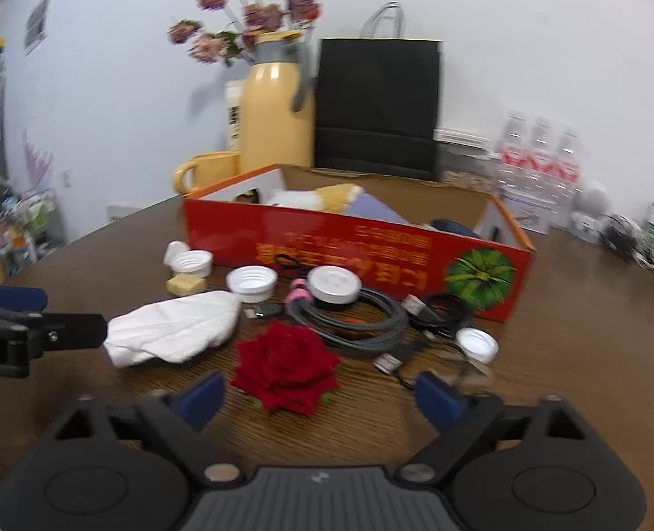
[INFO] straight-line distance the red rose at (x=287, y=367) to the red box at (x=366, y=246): 13.5cm
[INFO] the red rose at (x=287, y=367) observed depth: 16.7cm
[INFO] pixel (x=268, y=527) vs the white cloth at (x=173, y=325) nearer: pixel (x=268, y=527)
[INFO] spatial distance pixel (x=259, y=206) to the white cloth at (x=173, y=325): 12.7cm
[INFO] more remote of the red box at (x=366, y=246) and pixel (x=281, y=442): the red box at (x=366, y=246)
